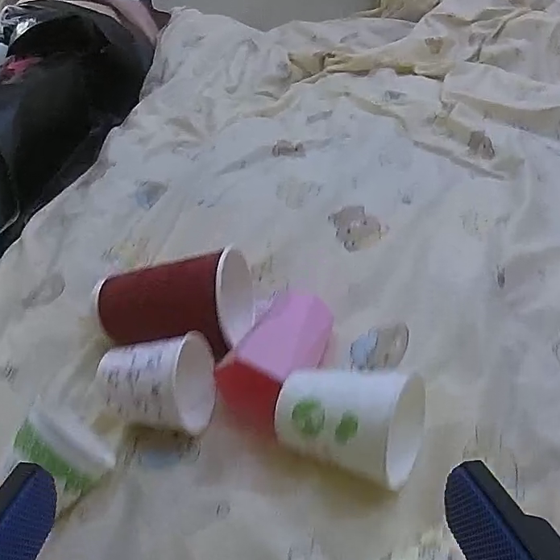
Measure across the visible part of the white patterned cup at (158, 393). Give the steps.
True span ≈ 6.3 cm
Opposite edges: (149, 342), (166, 430)
Apparent span = √((166 − 149)² + (430 − 342)²) = 90 px
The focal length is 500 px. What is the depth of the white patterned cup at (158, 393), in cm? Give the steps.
Depth = focal length × true span ÷ apparent span = 500 × 6.3 ÷ 90 = 35.0 cm
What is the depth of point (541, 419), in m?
0.302
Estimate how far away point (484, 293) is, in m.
0.385
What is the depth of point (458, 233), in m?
0.457
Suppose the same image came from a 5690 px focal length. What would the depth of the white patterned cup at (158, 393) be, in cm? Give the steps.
Depth = focal length × true span ÷ apparent span = 5690 × 6.3 ÷ 90 = 398.3 cm
